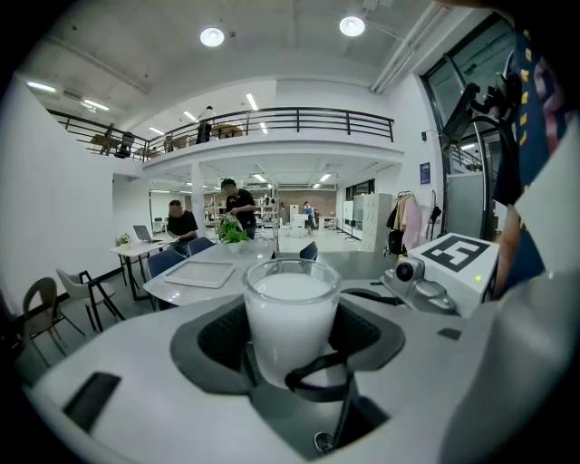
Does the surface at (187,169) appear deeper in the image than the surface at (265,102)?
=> yes
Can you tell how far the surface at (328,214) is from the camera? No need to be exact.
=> 665 centimetres
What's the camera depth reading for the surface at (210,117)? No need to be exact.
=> 290 centimetres
